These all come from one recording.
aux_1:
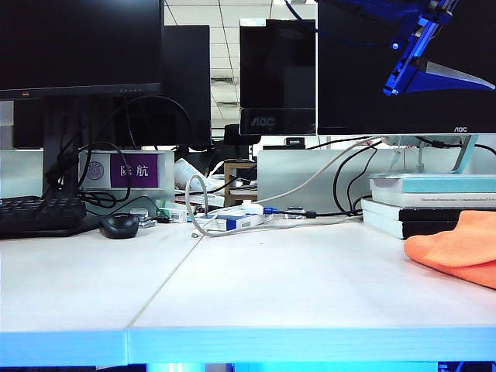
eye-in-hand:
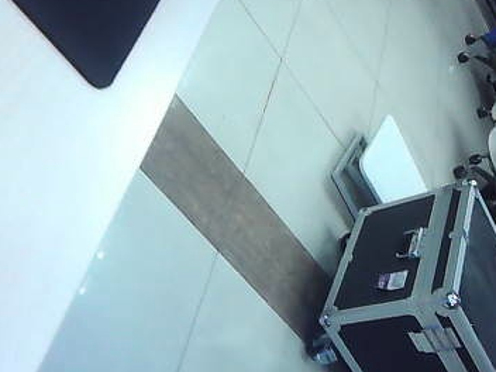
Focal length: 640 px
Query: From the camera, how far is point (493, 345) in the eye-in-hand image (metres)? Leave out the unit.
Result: 1.87
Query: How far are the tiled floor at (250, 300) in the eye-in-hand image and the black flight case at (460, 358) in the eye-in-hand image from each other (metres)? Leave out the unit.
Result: 0.61
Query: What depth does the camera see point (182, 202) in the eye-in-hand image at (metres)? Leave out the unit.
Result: 1.80
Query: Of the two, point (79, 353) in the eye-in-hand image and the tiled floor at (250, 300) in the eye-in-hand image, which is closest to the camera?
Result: point (79, 353) in the eye-in-hand image
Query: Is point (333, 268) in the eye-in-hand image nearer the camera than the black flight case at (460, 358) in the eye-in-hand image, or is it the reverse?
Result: black flight case at (460, 358) in the eye-in-hand image
